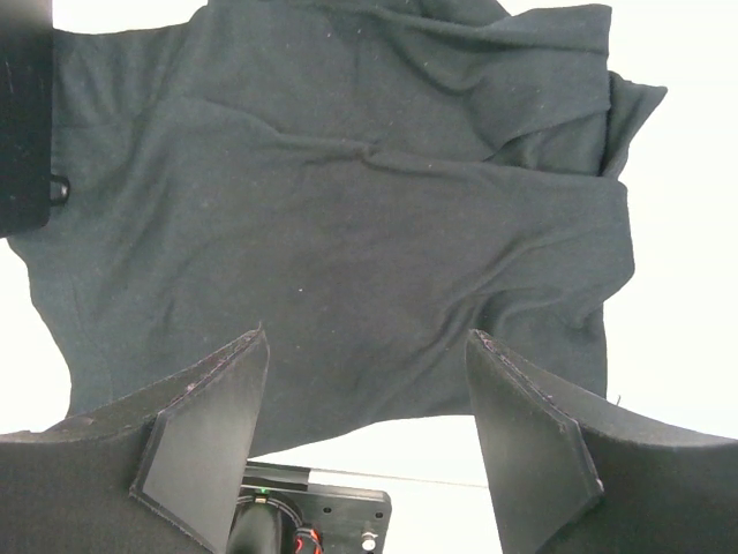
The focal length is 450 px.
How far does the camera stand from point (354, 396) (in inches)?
11.50

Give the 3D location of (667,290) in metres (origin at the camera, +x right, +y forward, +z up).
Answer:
(0.200, 0.301, -0.005)

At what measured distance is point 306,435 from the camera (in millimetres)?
296

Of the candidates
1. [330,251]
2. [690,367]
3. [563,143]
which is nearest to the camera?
[563,143]

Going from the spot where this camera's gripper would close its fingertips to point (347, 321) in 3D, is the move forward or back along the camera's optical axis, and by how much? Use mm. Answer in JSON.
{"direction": "forward", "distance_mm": 132}

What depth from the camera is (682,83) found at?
0.261 meters

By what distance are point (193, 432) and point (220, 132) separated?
0.201m

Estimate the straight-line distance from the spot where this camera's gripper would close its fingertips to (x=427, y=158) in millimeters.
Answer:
138

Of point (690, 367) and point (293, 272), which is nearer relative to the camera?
point (293, 272)

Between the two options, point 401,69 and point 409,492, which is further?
point 409,492

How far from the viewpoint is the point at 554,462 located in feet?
0.262

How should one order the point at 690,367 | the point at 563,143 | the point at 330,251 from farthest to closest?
the point at 690,367 → the point at 330,251 → the point at 563,143

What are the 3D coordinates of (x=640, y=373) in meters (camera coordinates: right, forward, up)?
(0.193, 0.320, -0.065)

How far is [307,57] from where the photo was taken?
24.1cm

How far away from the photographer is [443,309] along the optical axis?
0.277 meters

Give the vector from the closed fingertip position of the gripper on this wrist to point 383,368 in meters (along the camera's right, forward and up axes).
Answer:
(0.010, 0.139, -0.036)

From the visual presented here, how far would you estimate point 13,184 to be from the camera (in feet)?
0.704

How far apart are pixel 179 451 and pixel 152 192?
21.3 cm

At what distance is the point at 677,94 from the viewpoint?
0.861 feet

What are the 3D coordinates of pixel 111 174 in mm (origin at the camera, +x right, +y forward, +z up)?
(-148, 258, 61)

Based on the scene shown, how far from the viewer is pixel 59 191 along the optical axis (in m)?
0.255

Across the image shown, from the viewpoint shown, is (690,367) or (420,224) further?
(690,367)

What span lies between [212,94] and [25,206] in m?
0.111

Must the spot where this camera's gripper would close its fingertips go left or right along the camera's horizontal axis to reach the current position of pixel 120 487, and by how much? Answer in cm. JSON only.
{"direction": "left", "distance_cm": 3.4}

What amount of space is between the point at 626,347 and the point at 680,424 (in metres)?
0.084

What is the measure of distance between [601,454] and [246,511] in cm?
31.2

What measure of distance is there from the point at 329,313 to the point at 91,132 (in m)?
0.169
